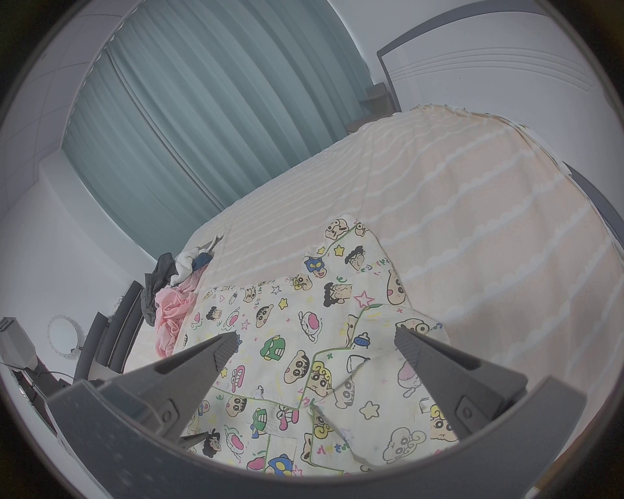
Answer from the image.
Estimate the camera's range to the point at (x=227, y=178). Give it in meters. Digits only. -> 1.386
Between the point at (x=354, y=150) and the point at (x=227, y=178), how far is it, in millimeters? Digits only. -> 1250
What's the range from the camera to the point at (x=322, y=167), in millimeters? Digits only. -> 764
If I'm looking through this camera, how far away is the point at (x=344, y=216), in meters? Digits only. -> 0.355
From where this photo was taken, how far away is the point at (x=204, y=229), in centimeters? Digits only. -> 126.0
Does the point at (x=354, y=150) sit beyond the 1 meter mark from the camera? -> No.
